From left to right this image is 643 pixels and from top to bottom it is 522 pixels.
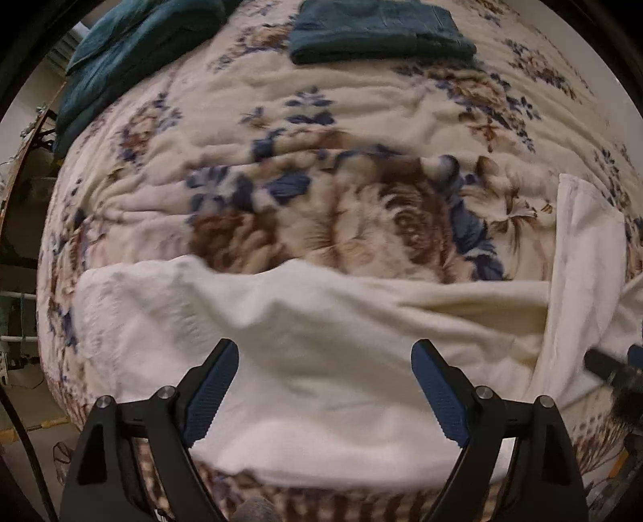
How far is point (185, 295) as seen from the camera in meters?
0.199

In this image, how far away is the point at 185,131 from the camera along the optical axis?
0.292 m

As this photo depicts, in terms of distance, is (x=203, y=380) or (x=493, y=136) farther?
(x=493, y=136)

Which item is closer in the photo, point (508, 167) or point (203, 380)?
point (203, 380)

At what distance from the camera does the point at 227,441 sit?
7.40 inches

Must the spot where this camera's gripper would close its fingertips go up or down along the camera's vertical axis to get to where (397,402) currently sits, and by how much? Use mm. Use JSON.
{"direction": "down", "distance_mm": 83}

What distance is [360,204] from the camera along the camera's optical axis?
0.748 feet

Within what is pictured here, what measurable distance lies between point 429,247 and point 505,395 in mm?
176

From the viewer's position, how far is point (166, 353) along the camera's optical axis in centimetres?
22.4

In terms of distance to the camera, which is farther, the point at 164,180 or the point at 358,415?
the point at 164,180

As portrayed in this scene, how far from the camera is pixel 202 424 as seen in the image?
0.066 metres

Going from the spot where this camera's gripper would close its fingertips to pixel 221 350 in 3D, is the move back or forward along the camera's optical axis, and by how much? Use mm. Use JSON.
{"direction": "back", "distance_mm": 35}

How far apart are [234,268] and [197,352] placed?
9.7cm

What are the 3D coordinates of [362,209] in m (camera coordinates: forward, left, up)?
(0.227, -0.036, 0.059)

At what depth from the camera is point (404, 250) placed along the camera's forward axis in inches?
8.49

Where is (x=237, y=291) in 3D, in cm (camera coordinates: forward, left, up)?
(18.8, 6.9, -1.6)

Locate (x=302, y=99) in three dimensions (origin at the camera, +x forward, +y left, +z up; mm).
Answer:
(272, 30, 229)

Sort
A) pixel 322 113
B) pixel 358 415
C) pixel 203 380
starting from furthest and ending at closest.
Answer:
pixel 322 113 → pixel 358 415 → pixel 203 380

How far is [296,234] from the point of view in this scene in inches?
9.17

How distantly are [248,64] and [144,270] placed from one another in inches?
14.93

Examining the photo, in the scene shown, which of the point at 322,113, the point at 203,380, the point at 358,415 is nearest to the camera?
the point at 203,380

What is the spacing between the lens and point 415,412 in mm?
187

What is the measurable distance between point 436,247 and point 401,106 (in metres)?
0.193

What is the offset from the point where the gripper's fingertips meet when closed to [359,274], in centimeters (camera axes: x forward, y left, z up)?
(8.5, -3.2, 3.2)

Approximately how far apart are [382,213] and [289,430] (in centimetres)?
22.1

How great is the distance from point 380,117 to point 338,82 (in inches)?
3.52

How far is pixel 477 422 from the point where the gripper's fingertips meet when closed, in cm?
9.1
